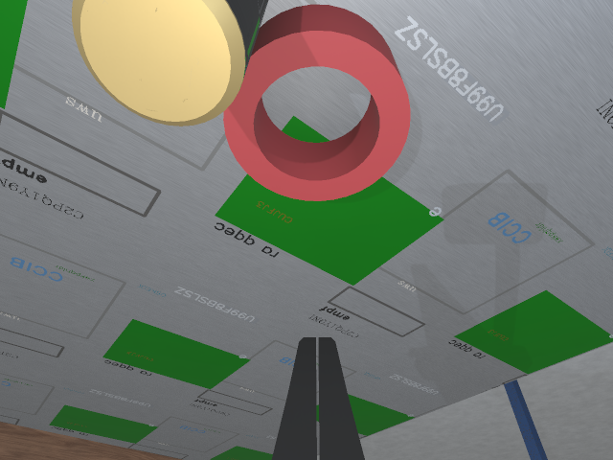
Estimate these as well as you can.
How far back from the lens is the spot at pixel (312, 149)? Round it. 29 centimeters
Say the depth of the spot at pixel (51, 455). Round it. 102 centimeters
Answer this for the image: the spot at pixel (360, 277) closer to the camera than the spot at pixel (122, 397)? yes
